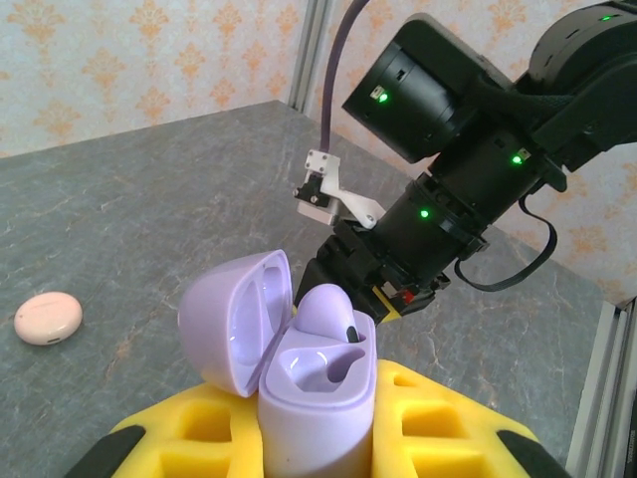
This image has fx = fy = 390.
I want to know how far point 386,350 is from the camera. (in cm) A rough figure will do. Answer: 41 cm
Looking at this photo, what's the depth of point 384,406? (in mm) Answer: 67 mm
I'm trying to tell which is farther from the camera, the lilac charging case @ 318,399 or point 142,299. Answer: Point 142,299
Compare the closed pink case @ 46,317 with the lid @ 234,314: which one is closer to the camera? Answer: The lid
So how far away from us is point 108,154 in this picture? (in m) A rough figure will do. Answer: 0.56 m
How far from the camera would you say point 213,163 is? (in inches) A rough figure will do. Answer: 24 in
